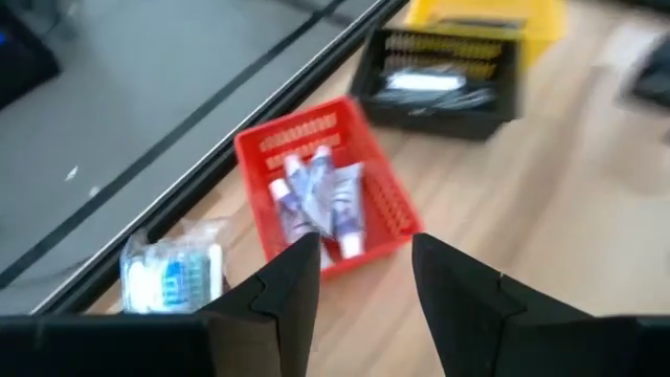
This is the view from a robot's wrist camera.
Vertically in the image, from the small white tube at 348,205 to the black basket at 399,48: up or down?
=> up
Should a helper move the yellow basket at 534,17 left or right, as seen here, to put it in line with the gripper?
=> left
For a robot that picked up the yellow basket at 534,17, which way would it carry it to reach the black basket at 399,48, left or right in the frame?
=> left
Determine whether the red basket at 331,126 lies to the left or right of the gripper fingers in image coordinates.
=> left
Is the yellow basket at 534,17 to the left or right of the small white tube in the image?
=> right
